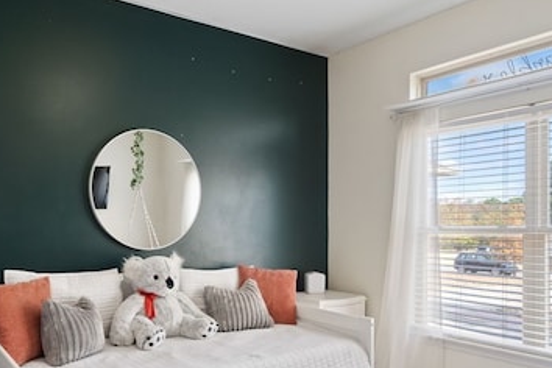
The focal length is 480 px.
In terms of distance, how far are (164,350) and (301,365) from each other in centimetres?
72

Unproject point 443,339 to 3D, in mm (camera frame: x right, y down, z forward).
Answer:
(1119, 1057, 3252)

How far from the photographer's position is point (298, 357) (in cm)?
243

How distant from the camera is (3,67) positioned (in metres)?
2.62

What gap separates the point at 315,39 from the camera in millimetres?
3880

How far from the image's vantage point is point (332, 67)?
4204 mm

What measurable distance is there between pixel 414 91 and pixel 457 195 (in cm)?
83

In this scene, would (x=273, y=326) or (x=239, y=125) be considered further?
(x=239, y=125)

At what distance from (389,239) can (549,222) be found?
103cm

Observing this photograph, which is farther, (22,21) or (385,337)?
(385,337)

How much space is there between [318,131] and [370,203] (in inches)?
31.1

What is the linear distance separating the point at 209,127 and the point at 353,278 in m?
1.65

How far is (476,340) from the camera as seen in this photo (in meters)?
3.11

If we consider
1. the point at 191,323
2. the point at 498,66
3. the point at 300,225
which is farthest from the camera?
the point at 300,225

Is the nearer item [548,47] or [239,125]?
[548,47]

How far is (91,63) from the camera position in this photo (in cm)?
295

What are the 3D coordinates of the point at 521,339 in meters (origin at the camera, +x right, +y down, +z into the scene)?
(1.46, 0.94, 2.94)

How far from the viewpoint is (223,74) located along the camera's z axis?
3.59m

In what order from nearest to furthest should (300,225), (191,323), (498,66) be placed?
(191,323)
(498,66)
(300,225)

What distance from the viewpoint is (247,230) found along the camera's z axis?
361cm

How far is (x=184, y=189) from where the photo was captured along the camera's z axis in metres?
3.29

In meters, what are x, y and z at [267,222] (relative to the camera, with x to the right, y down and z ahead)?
(-0.08, 0.31, 3.74)

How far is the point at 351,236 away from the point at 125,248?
1.82 meters
